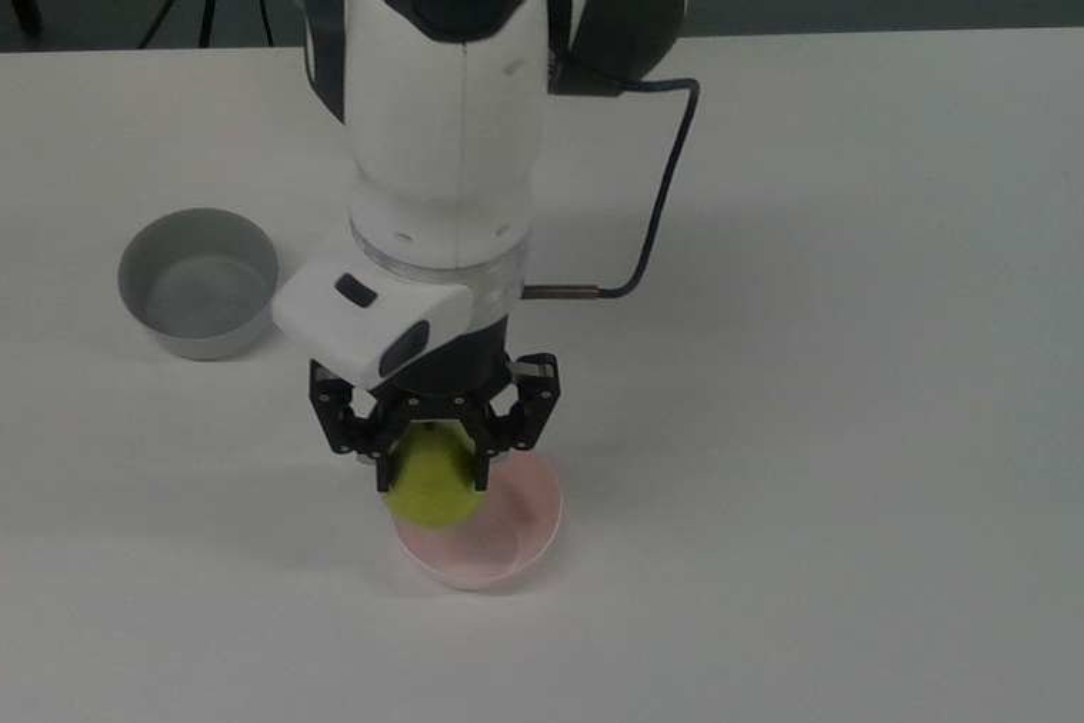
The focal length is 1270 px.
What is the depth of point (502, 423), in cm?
75.1
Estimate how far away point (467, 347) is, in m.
0.635
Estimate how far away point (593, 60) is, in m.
0.594
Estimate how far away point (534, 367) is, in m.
0.711
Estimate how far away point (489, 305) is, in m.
0.605
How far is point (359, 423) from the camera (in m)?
0.744
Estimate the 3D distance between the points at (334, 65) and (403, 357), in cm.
13.2
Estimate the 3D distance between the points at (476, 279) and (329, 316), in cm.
7.0
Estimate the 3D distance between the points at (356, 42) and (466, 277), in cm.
11.8
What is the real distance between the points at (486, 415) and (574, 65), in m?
0.211
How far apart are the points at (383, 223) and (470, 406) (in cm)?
15.5
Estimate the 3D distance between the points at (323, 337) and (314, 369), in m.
0.124
